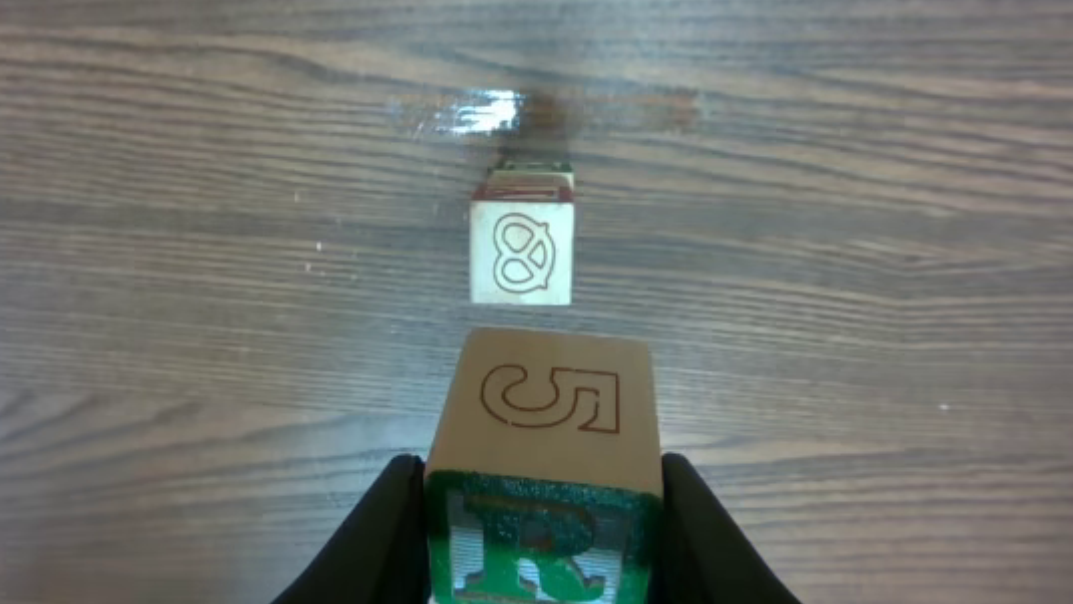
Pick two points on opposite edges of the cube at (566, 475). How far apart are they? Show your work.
Physical span ≈ 3.0 cm
Endpoints: (426, 475), (660, 475)
Span in the image = 660 - 426 = 234 px
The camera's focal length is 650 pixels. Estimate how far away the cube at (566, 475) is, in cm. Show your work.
Distance = focal length * physical span / span in the image = 650 * 3.0 / 234 = 8.3 cm
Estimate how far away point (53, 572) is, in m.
0.33
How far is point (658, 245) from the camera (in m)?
0.28
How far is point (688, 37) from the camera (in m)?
0.26
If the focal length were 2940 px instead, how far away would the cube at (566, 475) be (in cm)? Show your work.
Distance = focal length * physical span / span in the image = 2940 * 3.0 / 234 = 37.7 cm
